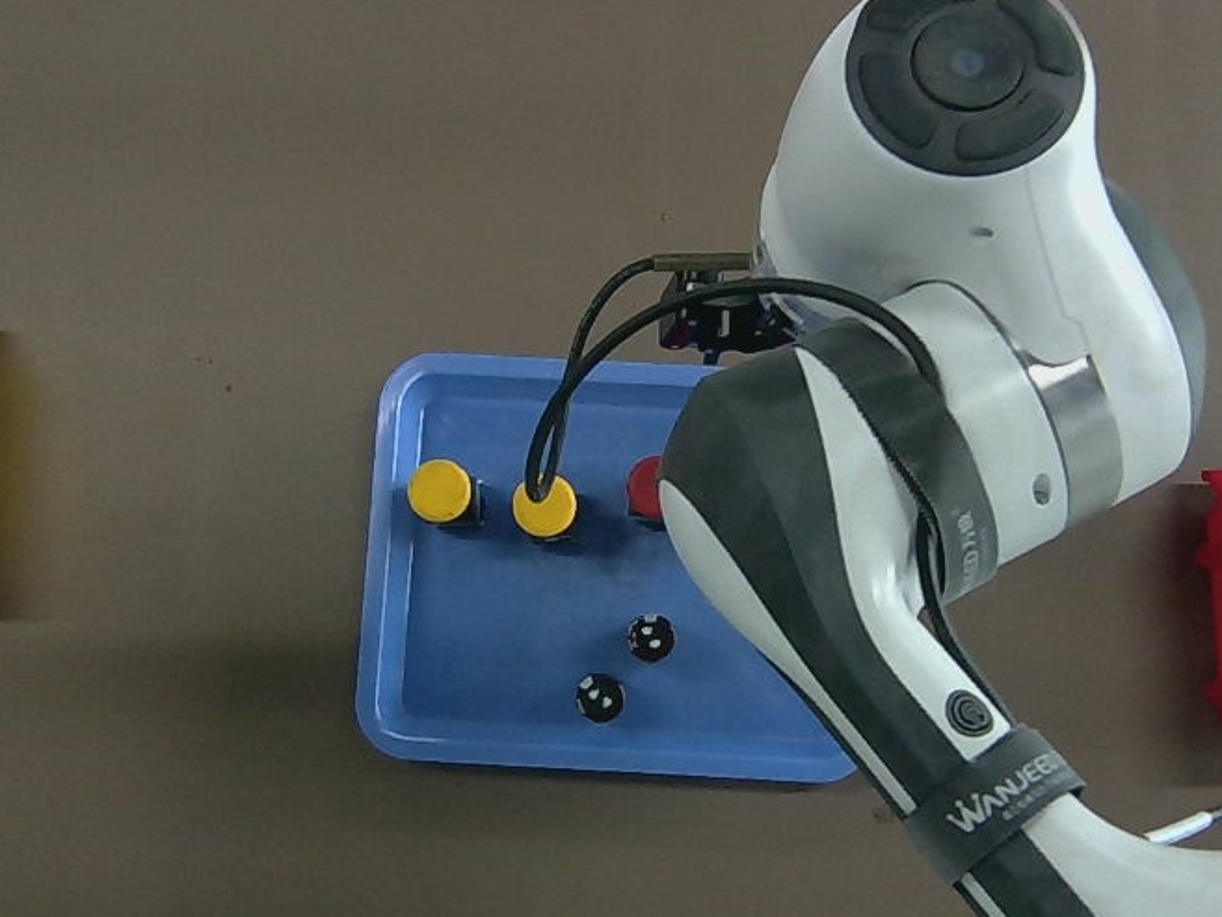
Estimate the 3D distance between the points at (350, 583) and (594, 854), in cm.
24.1
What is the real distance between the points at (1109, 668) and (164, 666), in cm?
62.5
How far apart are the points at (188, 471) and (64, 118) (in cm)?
26.5
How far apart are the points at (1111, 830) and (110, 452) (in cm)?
71.2
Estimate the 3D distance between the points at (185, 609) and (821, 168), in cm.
60.8
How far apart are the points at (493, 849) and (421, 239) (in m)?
0.41
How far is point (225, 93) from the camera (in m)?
0.89
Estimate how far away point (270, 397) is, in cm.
87.0
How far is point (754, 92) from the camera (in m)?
0.89
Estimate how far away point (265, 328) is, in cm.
87.5
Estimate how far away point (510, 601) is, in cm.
84.6
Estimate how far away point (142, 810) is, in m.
0.83
